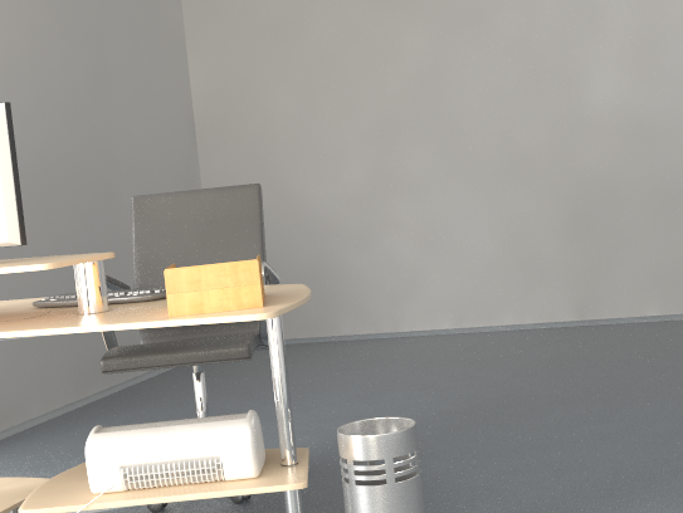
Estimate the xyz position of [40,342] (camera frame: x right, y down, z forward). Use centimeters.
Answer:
(-150, 43, 564)

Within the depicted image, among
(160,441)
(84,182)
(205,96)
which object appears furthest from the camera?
(205,96)

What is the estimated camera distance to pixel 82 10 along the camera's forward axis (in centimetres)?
626

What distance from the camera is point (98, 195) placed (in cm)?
628

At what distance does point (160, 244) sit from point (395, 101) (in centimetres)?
330

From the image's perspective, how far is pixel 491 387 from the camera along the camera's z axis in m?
5.19

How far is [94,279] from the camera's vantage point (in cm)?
300

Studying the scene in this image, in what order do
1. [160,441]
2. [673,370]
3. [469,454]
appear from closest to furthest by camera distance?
1. [160,441]
2. [469,454]
3. [673,370]

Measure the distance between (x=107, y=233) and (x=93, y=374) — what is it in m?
0.81

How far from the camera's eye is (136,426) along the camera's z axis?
2.93 metres

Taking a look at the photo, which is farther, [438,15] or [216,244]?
[438,15]

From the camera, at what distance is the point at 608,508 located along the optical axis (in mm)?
3207

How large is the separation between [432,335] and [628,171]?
1.60m

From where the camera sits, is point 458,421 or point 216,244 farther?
point 458,421

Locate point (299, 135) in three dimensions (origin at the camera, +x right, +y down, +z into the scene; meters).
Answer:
(-0.27, -0.80, 7.32)

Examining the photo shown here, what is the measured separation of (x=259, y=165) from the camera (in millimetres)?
7425

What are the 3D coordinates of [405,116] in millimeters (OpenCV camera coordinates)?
(410, -895, 7092)

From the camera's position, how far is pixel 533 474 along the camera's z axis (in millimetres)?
3648

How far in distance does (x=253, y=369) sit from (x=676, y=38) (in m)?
3.17

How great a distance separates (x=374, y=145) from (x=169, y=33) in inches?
60.1

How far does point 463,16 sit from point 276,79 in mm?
1306

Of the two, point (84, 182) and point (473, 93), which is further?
point (473, 93)

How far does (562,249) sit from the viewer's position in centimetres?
686
